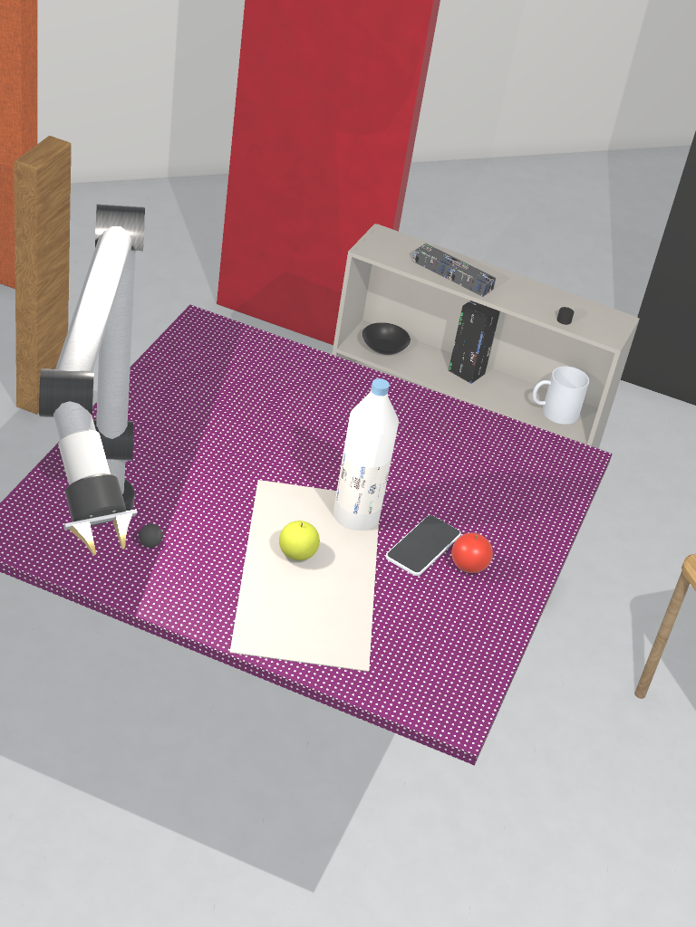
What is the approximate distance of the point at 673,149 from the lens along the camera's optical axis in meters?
6.057

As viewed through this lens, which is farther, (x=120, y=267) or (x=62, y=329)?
(x=62, y=329)

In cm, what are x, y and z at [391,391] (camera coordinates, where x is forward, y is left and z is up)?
(312.3, -9.0, 15.1)

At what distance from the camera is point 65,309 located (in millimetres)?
4177

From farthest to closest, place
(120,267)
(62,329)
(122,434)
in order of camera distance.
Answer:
(62,329), (122,434), (120,267)

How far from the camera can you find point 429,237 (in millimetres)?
5276

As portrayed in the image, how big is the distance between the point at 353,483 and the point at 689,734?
4.589 feet

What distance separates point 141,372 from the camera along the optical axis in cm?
305.8

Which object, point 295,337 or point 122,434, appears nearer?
point 122,434

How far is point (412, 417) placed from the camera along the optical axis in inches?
120.64

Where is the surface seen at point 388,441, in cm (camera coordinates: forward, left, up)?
(265.1, -7.2, 3.9)

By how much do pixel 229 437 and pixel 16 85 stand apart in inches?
71.16

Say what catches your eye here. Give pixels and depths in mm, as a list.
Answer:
- phone [423, 545]: 2761 mm

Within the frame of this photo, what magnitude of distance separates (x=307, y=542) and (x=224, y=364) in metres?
0.610

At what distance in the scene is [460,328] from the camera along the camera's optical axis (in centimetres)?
360.4

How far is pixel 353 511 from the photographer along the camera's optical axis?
2748 mm

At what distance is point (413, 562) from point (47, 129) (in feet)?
9.581

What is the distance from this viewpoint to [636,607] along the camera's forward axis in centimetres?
396.9
